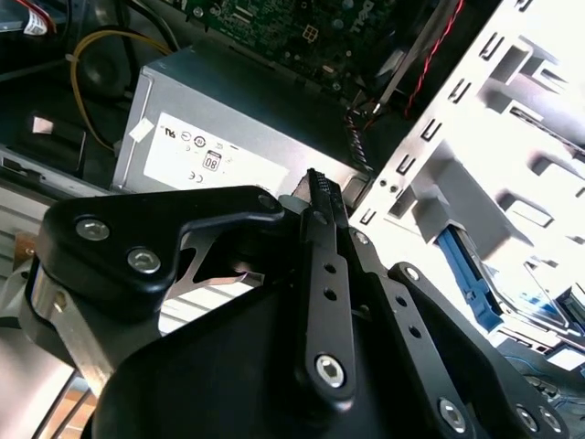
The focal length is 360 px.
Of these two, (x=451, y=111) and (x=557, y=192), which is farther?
(x=557, y=192)

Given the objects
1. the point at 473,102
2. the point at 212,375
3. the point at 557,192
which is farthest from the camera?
the point at 557,192

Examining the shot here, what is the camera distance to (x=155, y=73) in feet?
0.61

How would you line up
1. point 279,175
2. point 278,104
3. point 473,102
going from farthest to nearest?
point 473,102 → point 278,104 → point 279,175

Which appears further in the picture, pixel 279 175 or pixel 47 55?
pixel 47 55

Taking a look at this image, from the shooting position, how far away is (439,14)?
16.5cm

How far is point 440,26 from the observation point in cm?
16.8

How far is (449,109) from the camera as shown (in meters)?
0.18

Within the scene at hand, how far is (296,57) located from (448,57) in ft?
0.51

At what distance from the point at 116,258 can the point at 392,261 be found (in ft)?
1.33

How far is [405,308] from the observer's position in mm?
89

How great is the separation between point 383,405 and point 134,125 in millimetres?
192

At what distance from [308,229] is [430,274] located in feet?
1.27

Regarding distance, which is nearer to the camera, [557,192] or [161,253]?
[161,253]

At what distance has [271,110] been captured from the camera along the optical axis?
0.745 feet

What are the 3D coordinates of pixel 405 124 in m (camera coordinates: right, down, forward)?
(0.061, -0.049, 0.193)

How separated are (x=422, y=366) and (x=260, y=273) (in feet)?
0.18

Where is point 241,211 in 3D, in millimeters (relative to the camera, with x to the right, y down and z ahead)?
(-14, -2, 104)

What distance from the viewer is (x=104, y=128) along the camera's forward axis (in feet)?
1.05

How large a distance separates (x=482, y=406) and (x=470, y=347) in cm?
1.4

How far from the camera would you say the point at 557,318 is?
11.92 inches

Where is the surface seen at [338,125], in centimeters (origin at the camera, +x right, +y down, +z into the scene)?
(3.6, -6.9, 27.3)

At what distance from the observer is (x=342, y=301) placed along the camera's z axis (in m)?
0.08
